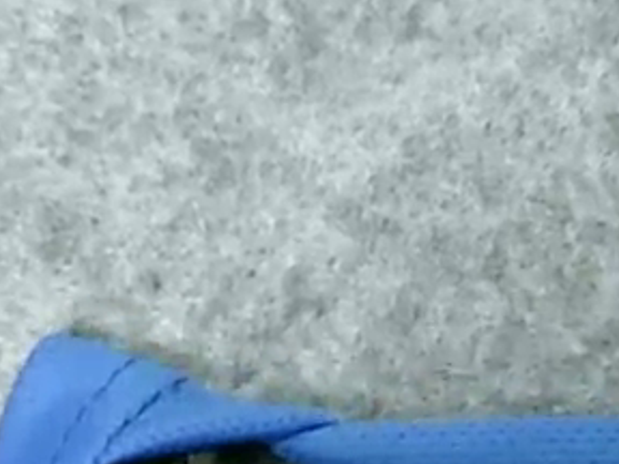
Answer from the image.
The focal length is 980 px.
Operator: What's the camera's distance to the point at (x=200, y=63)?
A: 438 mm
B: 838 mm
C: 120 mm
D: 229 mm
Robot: C
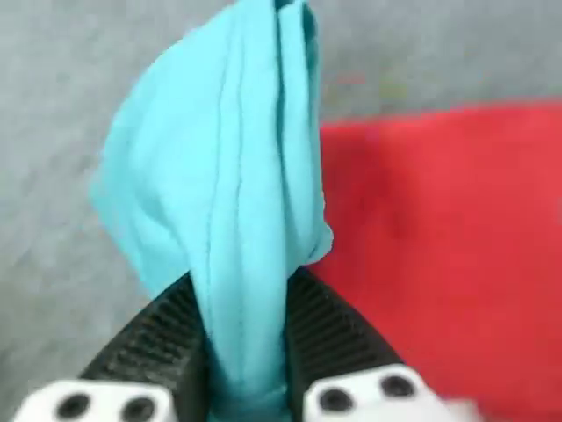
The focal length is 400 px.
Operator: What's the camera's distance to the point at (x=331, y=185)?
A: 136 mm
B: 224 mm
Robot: B
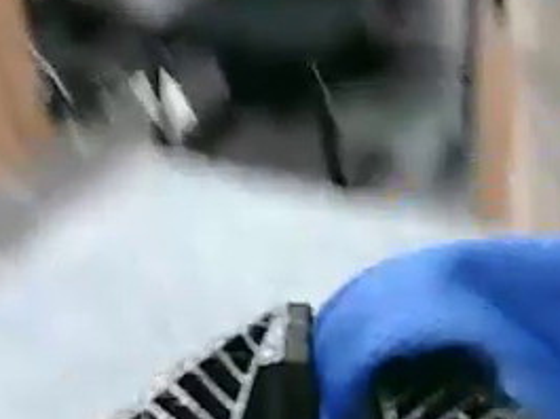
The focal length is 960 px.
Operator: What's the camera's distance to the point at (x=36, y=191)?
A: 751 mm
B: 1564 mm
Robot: B
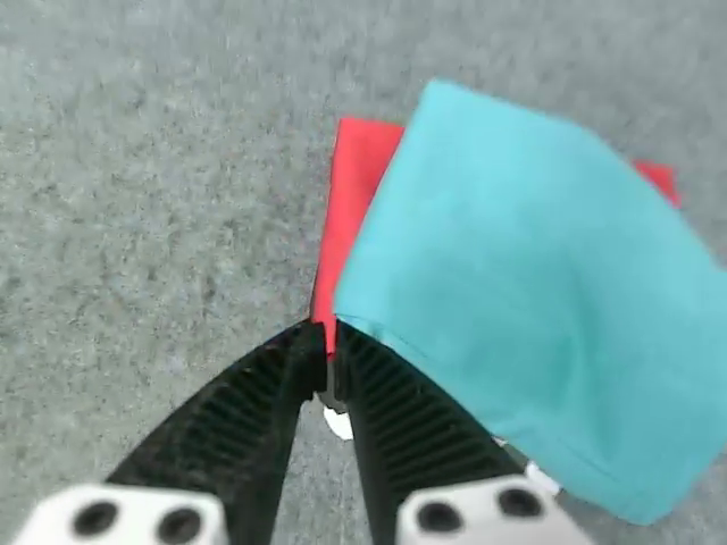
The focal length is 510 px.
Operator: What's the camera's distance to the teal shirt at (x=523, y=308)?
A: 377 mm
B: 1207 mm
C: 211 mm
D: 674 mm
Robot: C
